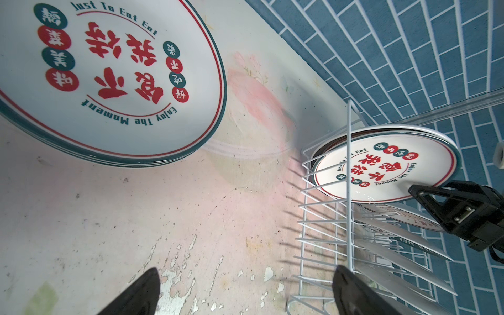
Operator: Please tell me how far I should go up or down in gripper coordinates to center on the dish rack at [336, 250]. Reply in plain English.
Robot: The TCP, moving up or down in gripper coordinates to center on the dish rack at [336, 250], needs to go 9.7 inches down.
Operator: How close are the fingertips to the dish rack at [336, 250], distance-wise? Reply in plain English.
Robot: The dish rack lies roughly 15.7 inches from the fingertips.
